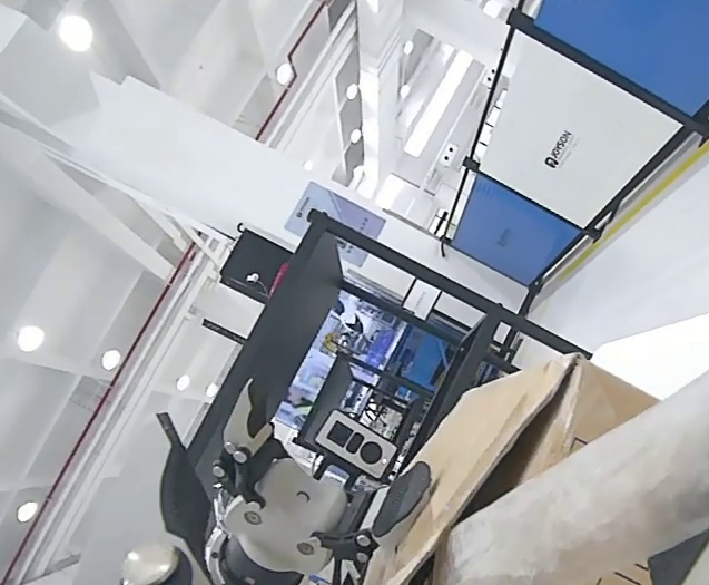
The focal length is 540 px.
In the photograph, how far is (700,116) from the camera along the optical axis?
1851 millimetres

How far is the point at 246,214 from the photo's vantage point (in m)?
3.854

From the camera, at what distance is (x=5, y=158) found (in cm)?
422.4

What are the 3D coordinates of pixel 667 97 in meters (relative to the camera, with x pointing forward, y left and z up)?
(1.894, -1.157, 0.738)

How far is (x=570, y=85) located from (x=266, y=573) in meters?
2.301

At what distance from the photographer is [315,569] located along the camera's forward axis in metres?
0.344

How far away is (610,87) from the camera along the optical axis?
2051 mm

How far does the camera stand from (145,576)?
8.1cm

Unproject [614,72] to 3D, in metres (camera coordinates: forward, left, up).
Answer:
(1.980, -0.979, 0.841)

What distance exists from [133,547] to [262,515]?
271 millimetres

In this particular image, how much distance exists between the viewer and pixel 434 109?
6.050 meters

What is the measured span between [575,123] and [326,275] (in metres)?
1.768

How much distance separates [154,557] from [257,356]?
837 millimetres

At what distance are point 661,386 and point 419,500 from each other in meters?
0.294

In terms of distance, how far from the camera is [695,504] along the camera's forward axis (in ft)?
0.249

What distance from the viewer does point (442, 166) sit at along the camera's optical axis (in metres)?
5.980

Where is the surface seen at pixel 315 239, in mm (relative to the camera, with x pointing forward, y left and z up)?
(923, 65, 77)
